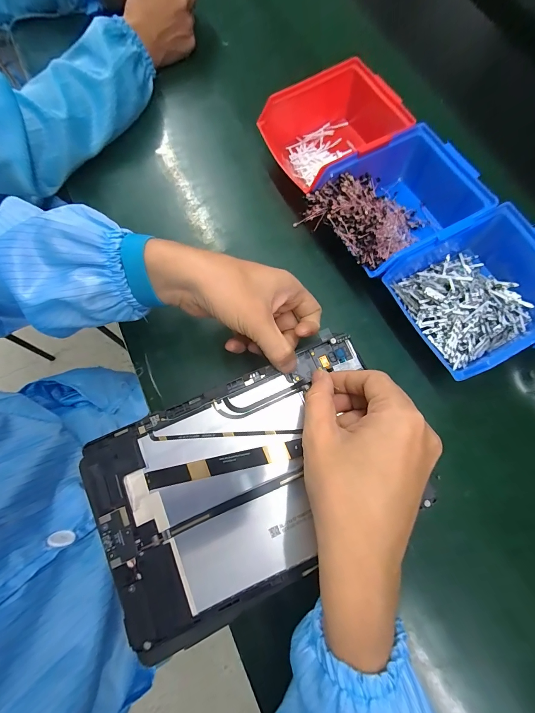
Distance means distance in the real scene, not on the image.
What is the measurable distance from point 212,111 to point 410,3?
1.151 m

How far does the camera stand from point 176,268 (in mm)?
228

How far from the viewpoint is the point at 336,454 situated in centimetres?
18.4

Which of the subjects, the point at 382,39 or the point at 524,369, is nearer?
the point at 524,369

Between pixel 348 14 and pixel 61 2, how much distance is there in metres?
1.128

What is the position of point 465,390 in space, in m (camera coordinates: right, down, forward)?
(0.197, 0.034, 0.309)

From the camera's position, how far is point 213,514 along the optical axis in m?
0.237

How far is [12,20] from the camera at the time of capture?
496mm

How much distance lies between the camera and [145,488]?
243 mm

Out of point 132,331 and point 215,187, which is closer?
point 132,331

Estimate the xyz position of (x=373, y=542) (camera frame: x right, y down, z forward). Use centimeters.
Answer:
(5.4, 9.6, 16.0)

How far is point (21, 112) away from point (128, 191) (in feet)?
0.392

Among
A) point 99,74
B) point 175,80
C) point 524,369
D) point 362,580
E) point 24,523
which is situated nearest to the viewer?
point 362,580

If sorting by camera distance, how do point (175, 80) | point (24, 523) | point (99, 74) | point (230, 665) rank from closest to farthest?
point (24, 523), point (99, 74), point (175, 80), point (230, 665)

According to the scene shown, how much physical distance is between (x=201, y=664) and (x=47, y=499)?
98.8 centimetres

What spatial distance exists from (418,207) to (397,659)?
404 millimetres

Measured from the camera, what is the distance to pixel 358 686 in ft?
0.491

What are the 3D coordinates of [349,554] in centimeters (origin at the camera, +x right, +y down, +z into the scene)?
(4.2, 10.3, 16.1)

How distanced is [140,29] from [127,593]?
2.068 ft

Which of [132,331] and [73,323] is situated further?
[132,331]

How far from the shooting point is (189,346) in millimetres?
345

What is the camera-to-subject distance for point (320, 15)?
1.141m

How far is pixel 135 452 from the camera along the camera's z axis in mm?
250
